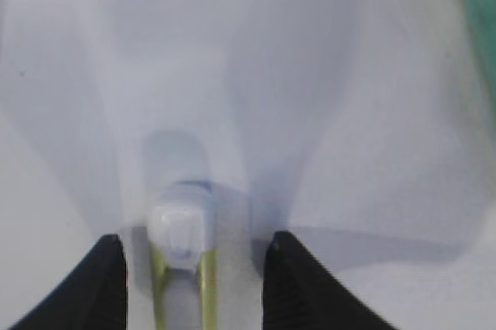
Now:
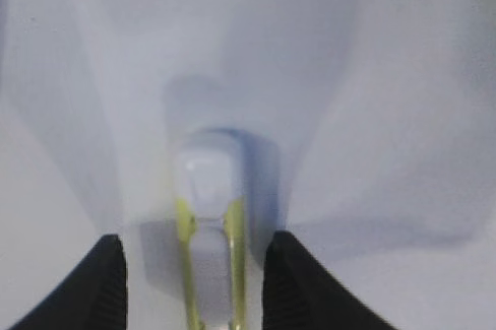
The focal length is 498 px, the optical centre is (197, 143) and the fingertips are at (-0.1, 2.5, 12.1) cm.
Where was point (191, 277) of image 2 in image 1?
[163, 325]
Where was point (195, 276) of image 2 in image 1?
[167, 324]
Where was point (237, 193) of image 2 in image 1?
[209, 243]
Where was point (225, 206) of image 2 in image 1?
[198, 257]
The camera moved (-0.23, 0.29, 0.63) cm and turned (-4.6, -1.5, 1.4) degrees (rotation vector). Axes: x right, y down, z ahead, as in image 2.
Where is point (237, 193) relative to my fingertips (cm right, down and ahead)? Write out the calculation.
In image 1: (209, 243)
Lens distortion: small
Without the rotation = (209, 243) rotated by (4.6, 1.5, -1.4) degrees = (224, 202)
Shift in x = 224 - 237 = -13 px
Pixels from centre = 224 - 197 = 27 px
Depth = (focal length * move right - pixels from centre * move ahead) / shift = (498 * (-0.23) - 27 * 0.63) / (-13) = (-114.54 - 17.01) / (-13) = -131.55 / (-13) = 10.1 cm
Right of the camera = (x - centre x) * depth / focal length = (237 - 197) * 10.1 / 498 = 0.8 cm
Down from the camera = (y - centre y) * depth / focal length = (193 - 143) * 10.1 / 498 = 1.0 cm
Offset = (right, down, depth) - fingertips = (0.8, 1.0, 10.1) - (-0.1, 2.5, 12.1) = (0.9, -1.5, -2.0) cm
Is that point where the fingertips would close? no
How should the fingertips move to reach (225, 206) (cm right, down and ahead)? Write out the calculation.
In image 1: (198, 257)
Lens distortion: small
Without the rotation = (198, 257) rotated by (4.6, 1.5, -1.4) degrees = (213, 215)
Shift in x = 213 - 225 = -12 px
Pixels from centre = 213 - 197 = 16 px
Depth = (focal length * move right - pixels from centre * move ahead) / shift = (498 * (-0.23) - 16 * 0.63) / (-12) = (-114.54 - 10.08) / (-12) = -124.62 / (-12) = 10.4 cm
Right of the camera = (x - centre x) * depth / focal length = (225 - 197) * 10.4 / 498 = 0.6 cm
Down from the camera = (y - centre y) * depth / focal length = (206 - 143) * 10.4 / 498 = 1.3 cm
Offset = (right, down, depth) - fingertips = (0.6, 1.3, 10.4) - (-0.1, 2.5, 12.1) = (0.7, -1.2, -1.7) cm
Is that point where the fingertips would close? no
